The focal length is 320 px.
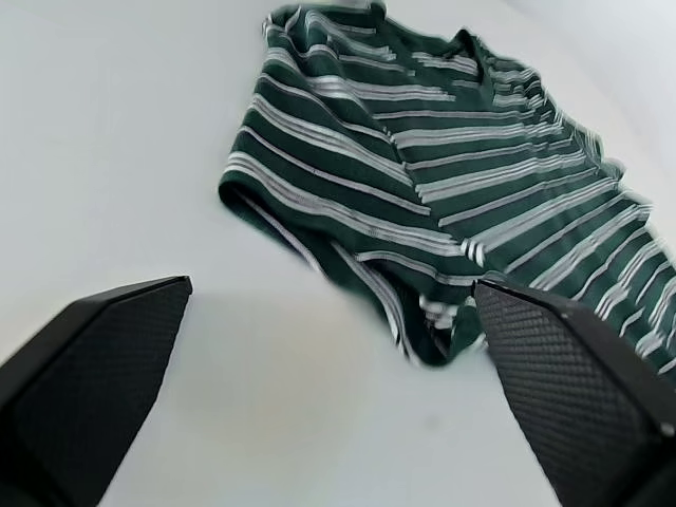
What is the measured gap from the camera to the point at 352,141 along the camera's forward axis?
18.0 cm

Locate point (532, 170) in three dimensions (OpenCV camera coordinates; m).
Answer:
(0.180, -0.094, 0.299)

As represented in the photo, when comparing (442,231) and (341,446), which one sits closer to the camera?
(341,446)

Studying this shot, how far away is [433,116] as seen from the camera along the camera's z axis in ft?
0.834

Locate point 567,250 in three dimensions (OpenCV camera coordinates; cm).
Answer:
(19.0, -1.7, 26.8)

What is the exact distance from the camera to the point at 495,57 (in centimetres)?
36.7

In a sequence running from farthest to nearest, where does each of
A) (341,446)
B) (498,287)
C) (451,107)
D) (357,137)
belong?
1. (451,107)
2. (357,137)
3. (341,446)
4. (498,287)

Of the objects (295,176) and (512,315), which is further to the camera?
(295,176)

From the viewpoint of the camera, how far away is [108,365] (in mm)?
64

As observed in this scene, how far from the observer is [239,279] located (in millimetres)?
127

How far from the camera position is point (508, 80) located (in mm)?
362

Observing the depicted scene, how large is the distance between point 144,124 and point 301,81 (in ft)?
0.294

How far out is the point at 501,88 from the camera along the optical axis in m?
0.346

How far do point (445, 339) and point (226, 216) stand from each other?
12.1 centimetres

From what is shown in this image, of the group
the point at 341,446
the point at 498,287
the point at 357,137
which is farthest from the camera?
the point at 357,137

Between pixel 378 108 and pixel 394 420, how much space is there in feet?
0.641

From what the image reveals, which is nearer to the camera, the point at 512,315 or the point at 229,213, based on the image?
the point at 512,315

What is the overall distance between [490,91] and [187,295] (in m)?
0.361

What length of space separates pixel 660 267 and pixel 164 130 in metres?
0.457

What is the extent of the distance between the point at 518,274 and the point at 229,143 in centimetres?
20.3

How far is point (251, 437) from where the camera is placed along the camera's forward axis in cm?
11.0

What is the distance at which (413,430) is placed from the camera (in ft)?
0.459

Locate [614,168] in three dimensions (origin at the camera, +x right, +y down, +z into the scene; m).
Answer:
(0.336, -0.126, 0.391)
